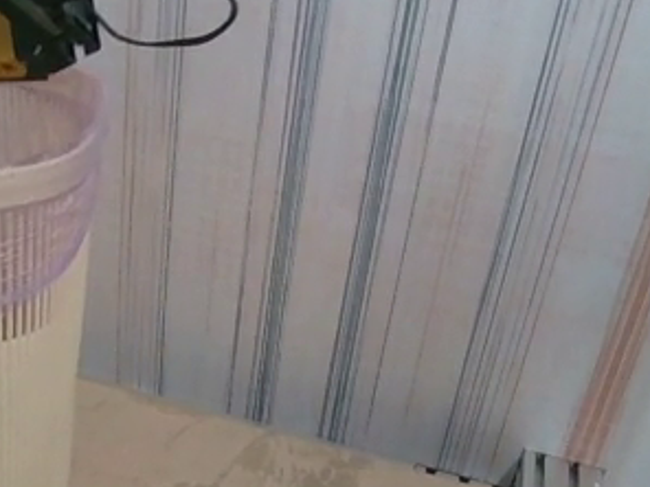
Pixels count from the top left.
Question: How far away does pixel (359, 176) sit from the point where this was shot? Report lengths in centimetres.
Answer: 72.3 cm.

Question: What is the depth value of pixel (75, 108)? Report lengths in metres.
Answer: 0.583 m.

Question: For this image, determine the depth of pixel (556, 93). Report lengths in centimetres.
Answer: 66.7 cm.

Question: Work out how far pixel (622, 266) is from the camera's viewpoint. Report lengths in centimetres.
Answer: 70.1 cm.

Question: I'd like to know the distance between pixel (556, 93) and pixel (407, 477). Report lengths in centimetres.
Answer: 33.0 cm.

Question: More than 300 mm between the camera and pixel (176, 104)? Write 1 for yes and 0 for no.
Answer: 1

